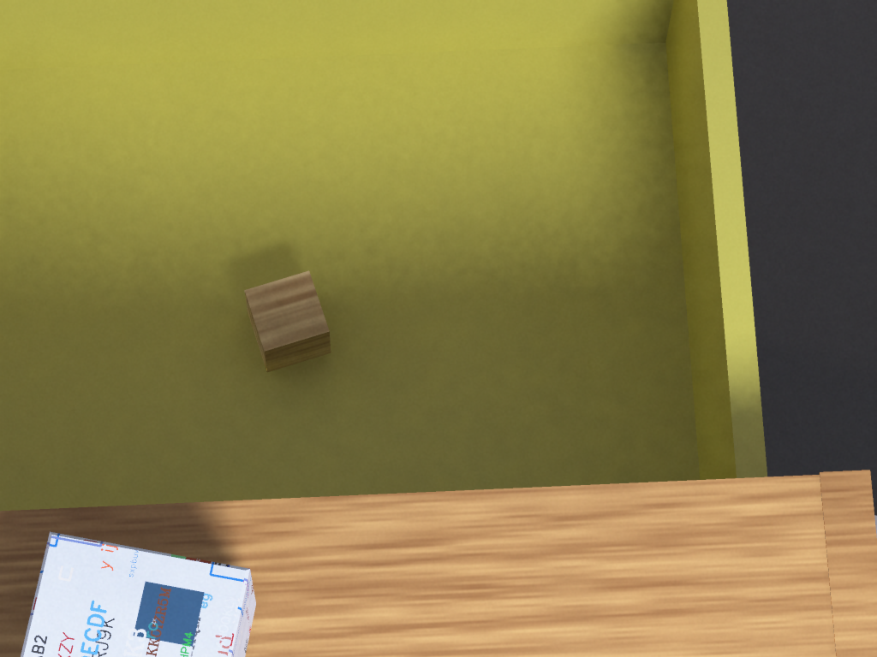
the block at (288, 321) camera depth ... 91.2 cm
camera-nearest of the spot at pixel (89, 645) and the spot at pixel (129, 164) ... the spot at pixel (89, 645)
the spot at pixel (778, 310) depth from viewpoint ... 183.8 cm
